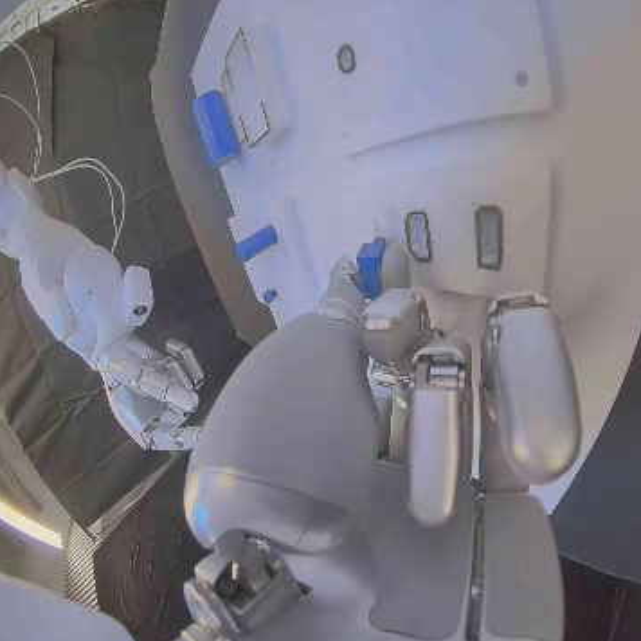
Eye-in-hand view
shallower of the spot at (x=348, y=148) and the spot at (x=206, y=126): The spot at (x=348, y=148)
camera depth of the spot at (x=294, y=263): 8.7 inches
camera-to-spot at (x=341, y=242) distance: 6.7 inches
depth of the spot at (x=218, y=245): 18.2 inches
